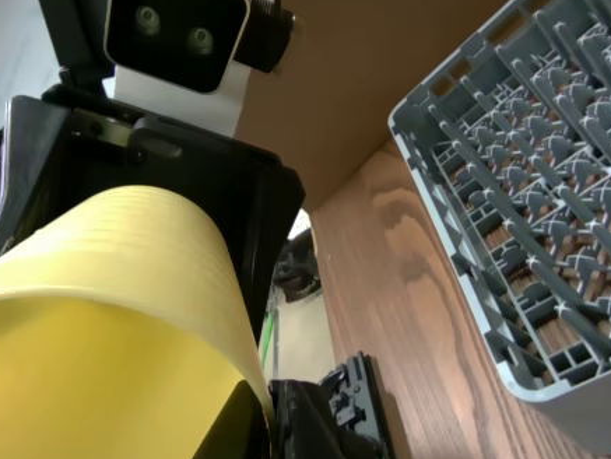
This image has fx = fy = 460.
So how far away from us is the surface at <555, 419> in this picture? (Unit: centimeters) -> Around 33.8 cm
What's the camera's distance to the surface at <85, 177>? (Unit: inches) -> Around 7.0 in
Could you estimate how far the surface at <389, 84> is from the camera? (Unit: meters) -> Around 0.820 m
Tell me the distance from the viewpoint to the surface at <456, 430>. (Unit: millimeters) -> Around 464 mm
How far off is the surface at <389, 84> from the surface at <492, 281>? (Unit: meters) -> Around 0.461 m
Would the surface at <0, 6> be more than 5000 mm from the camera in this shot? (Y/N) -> N
